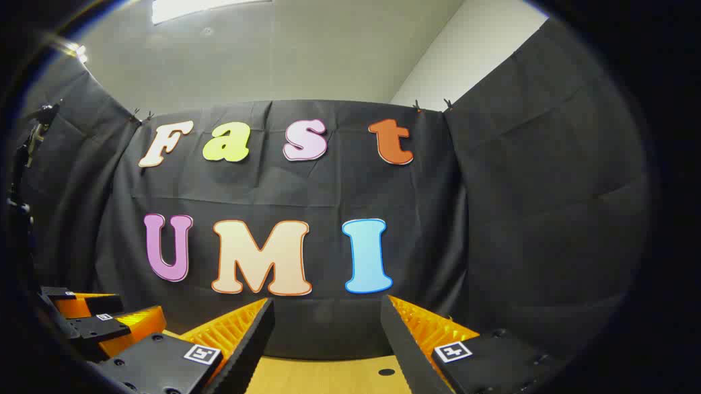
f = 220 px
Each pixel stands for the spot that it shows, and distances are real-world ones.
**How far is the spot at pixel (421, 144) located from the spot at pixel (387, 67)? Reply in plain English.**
Around 66.7 inches.

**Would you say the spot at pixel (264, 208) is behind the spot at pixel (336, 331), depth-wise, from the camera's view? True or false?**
True.

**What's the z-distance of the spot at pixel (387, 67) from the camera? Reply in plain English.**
The camera is 79.4 inches from the spot at pixel (387, 67).

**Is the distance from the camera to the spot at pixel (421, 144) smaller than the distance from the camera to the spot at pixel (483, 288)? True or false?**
False.

